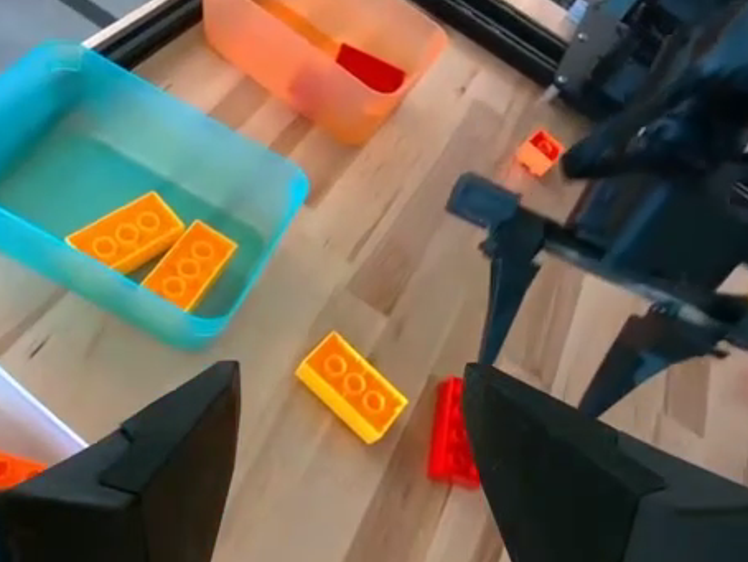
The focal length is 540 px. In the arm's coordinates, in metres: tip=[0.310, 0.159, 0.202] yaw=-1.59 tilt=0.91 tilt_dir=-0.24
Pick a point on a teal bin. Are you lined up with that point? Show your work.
Teal bin: at (28, 160)
Where the gripper would land if lowered straight down: (222, 527)
Gap right in the picture ≈ -0.151 m
Gap up in the picture ≈ 0.219 m
Picture right, in the arm's axes = (cos(yaw), sin(yaw)) = (cos(-1.59), sin(-1.59)) = (-0.019, -1.000)
Picture up, in the arm's axes = (-sin(yaw), cos(yaw)) = (1.000, -0.019)
Move = gap right * picture right + gap up * picture up = -0.151 * (-0.019, -1.000) + 0.219 * (1.000, -0.019) = (0.222, 0.147) m
Goal = tip + move = (0.310, 0.159) + (0.222, 0.147) = (0.532, 0.306) m
Length of the move = sqrt(0.222^2 + 0.147^2) = 0.266 m
Lined up (within 0.02 m)? 0.266 >= 0.02, so no
